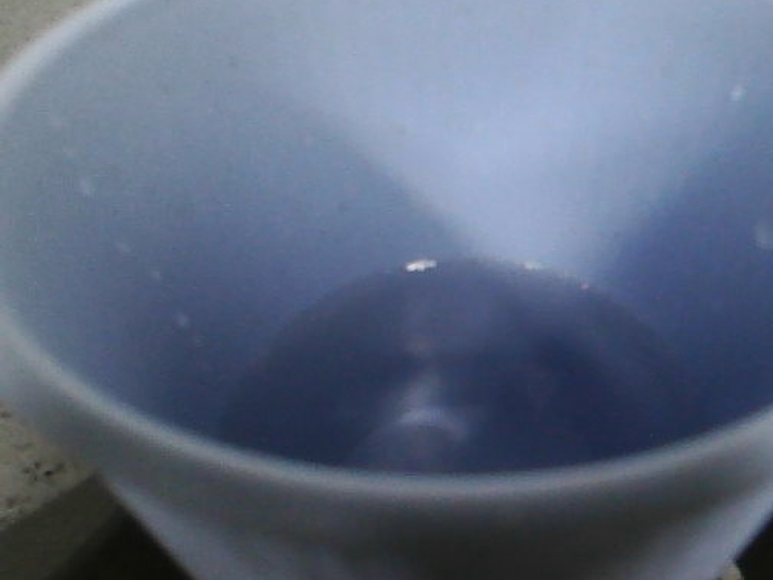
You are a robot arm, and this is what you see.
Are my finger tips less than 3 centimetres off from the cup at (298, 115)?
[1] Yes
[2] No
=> 2
